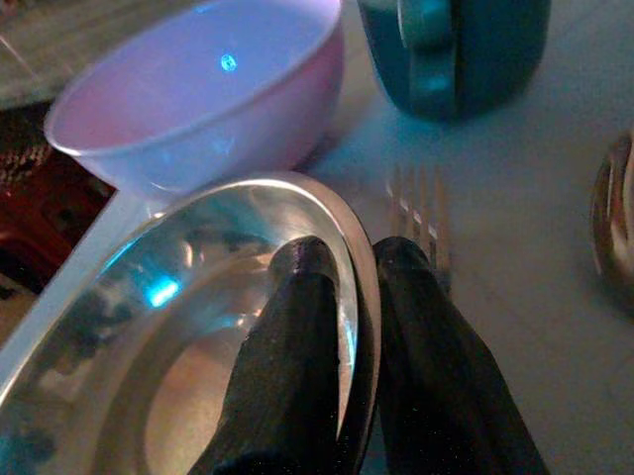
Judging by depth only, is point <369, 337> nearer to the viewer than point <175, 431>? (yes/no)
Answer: Yes.
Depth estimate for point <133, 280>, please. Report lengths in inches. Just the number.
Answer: 6.2
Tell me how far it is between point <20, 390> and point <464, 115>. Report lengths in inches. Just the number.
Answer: 7.6
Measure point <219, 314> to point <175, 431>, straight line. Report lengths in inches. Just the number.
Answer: 1.6
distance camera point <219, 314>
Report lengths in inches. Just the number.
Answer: 6.0
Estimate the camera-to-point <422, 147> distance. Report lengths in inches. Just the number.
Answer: 6.5
